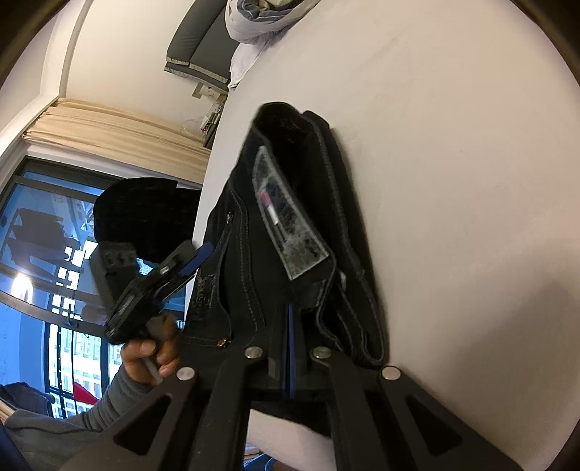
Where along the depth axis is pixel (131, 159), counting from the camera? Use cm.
It's roughly 132.2 centimetres from the lens.

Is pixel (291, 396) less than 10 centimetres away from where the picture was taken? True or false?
True.

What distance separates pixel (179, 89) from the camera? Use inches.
Looks like 57.5 inches.

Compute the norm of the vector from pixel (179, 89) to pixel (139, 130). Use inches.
Looks like 21.1 inches.

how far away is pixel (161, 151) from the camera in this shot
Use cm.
151.5 centimetres, roughly.

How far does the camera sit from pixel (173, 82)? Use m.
Estimated at 1.367 metres.

